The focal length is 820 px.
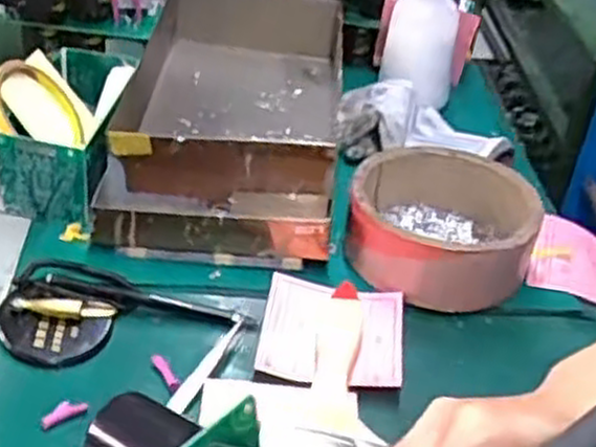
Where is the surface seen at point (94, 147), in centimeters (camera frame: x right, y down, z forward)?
(-14.2, -5.3, 55.8)

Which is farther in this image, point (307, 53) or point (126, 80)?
point (307, 53)

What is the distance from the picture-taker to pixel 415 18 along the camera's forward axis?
0.715m

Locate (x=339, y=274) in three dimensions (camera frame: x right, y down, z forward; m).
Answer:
(0.027, 0.034, 0.544)

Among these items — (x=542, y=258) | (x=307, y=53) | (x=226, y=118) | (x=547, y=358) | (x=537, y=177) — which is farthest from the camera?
(x=537, y=177)

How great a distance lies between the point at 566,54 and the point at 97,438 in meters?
1.145

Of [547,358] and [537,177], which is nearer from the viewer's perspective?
[547,358]

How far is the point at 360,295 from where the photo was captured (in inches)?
20.89

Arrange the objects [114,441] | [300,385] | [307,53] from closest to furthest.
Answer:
1. [114,441]
2. [300,385]
3. [307,53]

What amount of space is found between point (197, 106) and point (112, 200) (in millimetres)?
152

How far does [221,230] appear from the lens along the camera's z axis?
52.7 centimetres

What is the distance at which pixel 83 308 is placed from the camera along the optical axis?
486mm

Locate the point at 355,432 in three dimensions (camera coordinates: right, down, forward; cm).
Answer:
(2.9, 10.7, 42.4)

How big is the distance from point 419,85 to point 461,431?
0.529 metres

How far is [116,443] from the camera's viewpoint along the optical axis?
0.948ft

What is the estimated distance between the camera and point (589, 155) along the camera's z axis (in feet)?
3.233

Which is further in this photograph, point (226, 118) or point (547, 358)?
point (226, 118)

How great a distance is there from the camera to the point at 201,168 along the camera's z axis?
564mm

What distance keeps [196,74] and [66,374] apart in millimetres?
352

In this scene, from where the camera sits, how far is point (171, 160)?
559mm

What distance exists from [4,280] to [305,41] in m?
0.390

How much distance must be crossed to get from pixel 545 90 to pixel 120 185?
0.895 m

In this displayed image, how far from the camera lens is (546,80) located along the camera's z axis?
1.288 meters
